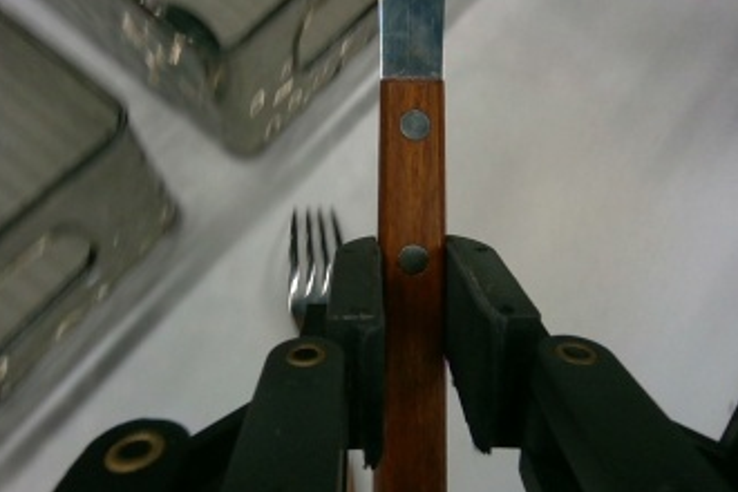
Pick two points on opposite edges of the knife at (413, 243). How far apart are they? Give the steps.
True size ≈ 1.1 cm
Opposite edges: (381, 243), (443, 243)
Size in the image = 443 - 381 = 62 px
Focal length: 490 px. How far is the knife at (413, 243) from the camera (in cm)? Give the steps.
Depth = focal length · true size / size in the image = 490 · 1.1 / 62 = 8.7 cm
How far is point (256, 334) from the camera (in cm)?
19.7
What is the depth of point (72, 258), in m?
0.155
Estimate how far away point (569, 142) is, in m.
0.243
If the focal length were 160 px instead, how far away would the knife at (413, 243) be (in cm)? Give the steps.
Depth = focal length · true size / size in the image = 160 · 1.1 / 62 = 2.8 cm
